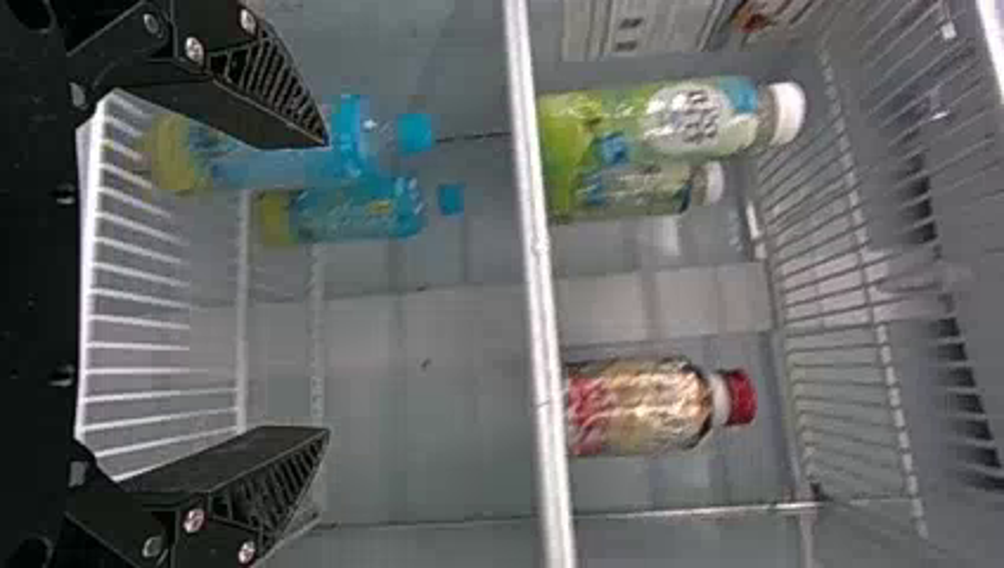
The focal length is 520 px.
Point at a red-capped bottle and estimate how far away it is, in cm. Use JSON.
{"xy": [640, 408], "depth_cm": 32.6}
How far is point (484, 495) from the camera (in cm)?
60.6
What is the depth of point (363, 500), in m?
0.612
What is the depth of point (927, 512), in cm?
43.9
